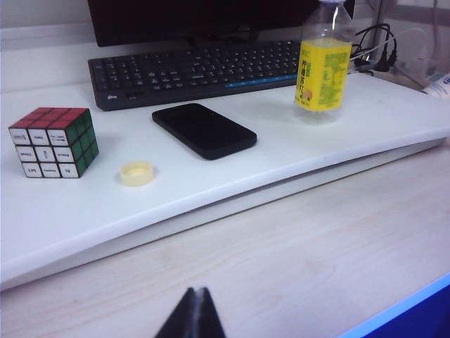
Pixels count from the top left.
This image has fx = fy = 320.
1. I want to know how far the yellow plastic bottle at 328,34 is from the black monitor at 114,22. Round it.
35 centimetres
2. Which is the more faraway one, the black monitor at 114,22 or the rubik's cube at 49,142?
The black monitor
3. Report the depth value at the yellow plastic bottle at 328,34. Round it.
40 centimetres
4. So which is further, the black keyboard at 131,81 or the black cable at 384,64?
The black cable
